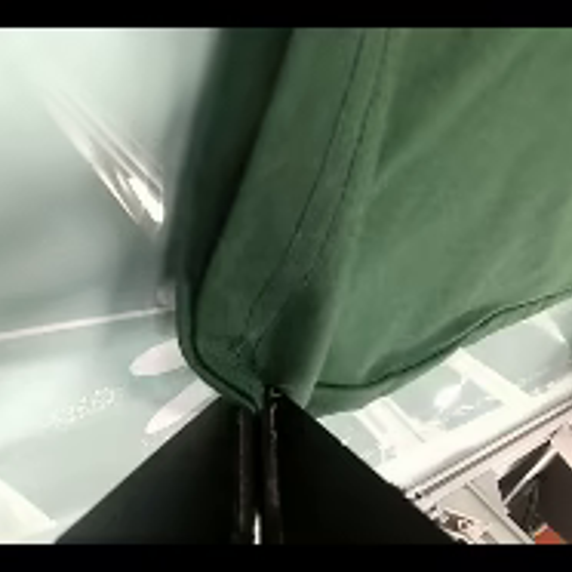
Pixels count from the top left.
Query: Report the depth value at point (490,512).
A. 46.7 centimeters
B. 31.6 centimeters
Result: A
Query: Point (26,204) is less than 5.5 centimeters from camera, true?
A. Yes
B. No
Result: B
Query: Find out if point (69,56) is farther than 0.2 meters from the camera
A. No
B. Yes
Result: A
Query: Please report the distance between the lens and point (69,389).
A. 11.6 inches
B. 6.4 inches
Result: B
